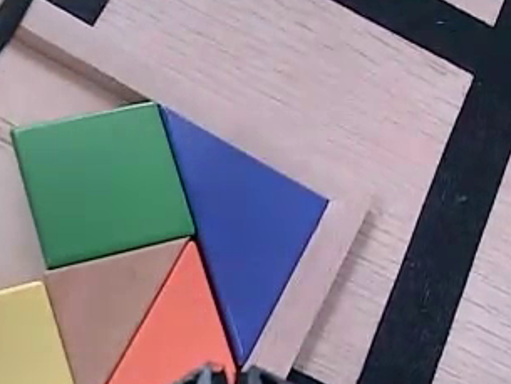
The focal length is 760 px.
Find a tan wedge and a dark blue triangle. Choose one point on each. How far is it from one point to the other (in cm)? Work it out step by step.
Tan wedge: at (108, 317), depth ≈ 17.4 cm
Dark blue triangle: at (240, 223), depth ≈ 18.8 cm
Offset in the image plane ≈ 3.7 cm
Depth offset = 18.8 - 17.4 = 1.4 cm
Total distance = √(offset in the image plane² + depth offset²) = √(3.7² + 1.4²) = 4.0 cm
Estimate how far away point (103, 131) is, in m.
0.185
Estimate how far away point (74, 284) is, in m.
0.174
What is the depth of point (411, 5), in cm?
22.4
